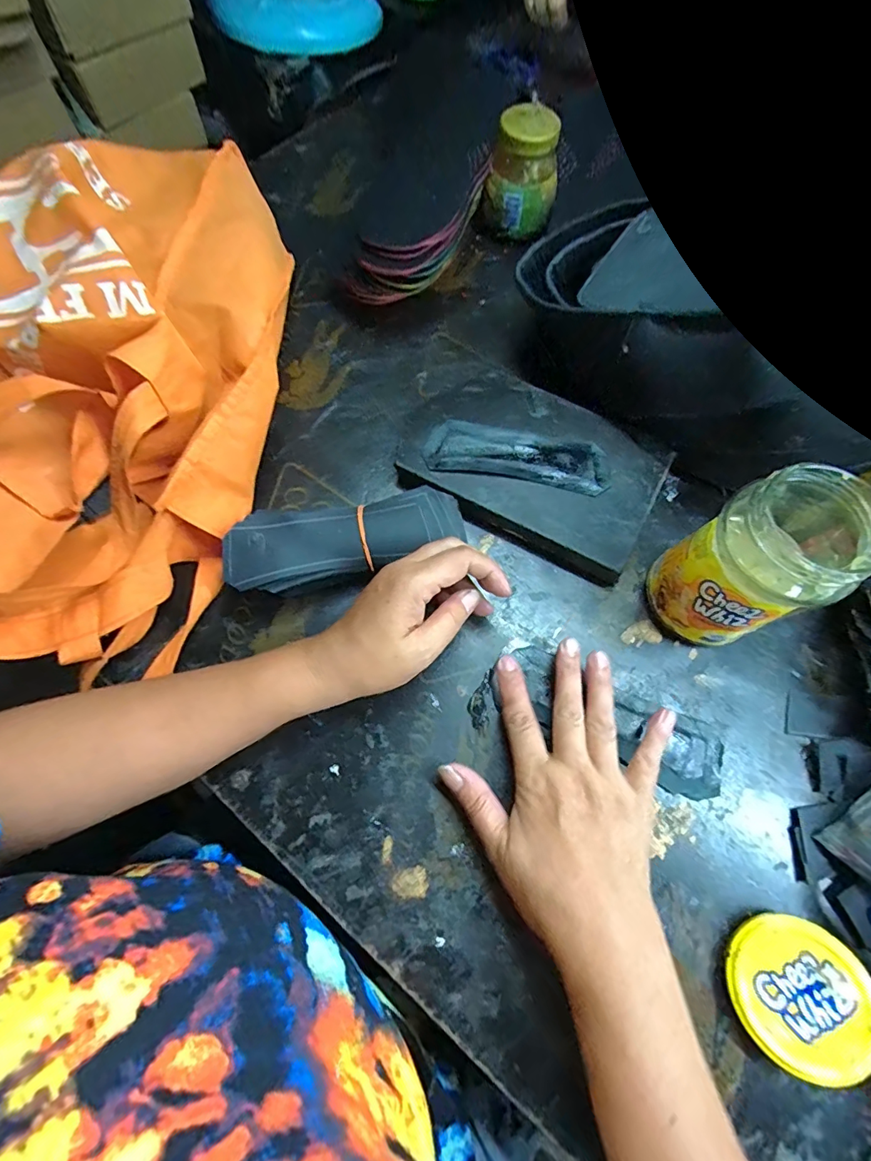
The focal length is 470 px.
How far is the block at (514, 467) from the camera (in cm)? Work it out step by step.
Opposite edges: (415, 410), (644, 526)
Physical size ~ 21.6 cm
Size in the image = sqrt((644 - 415)**2 + (526 - 410)**2) = 257 px
Distance = focal length * physical size / size in the image = 470 * 21.6 / 257 = 39.5 cm
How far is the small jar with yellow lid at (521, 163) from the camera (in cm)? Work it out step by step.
Opposite edges: (539, 102), (508, 239)
Physical size ~ 14.2 cm
Size in the image = sqrt((539 - 508)**2 + (239 - 102)**2) = 140 px
Distance = focal length * physical size / size in the image = 470 * 14.2 / 140 = 47.7 cm
